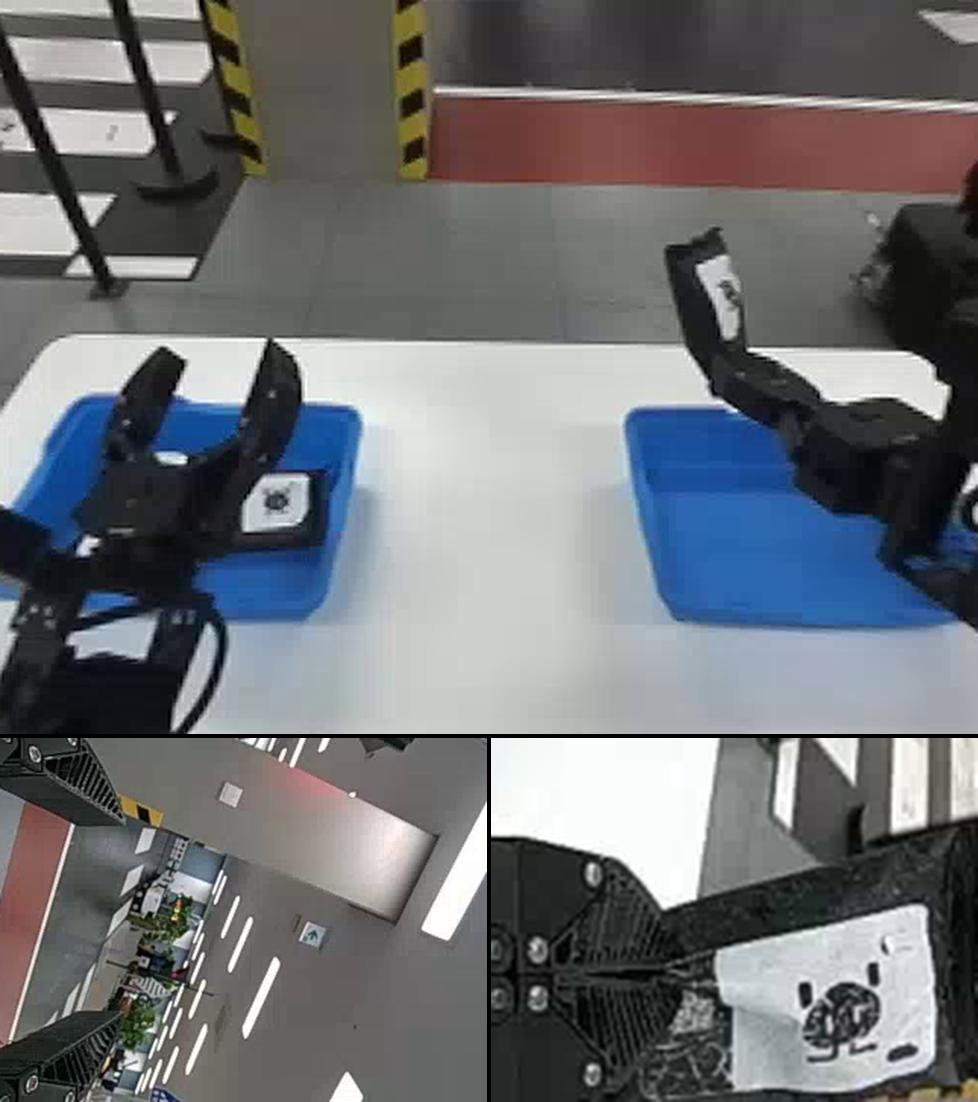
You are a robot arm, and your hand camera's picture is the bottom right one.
> How far does the point at (687,865) sit from the point at (717,845), in metres? A rough figure will do.
~1.4 m
> Which is closer: the point at (897,742), the point at (641,749)?
The point at (641,749)
> Please report the distance between the lens and the point at (687,865). Give it in metres. A rough figure will do.
~0.6 m
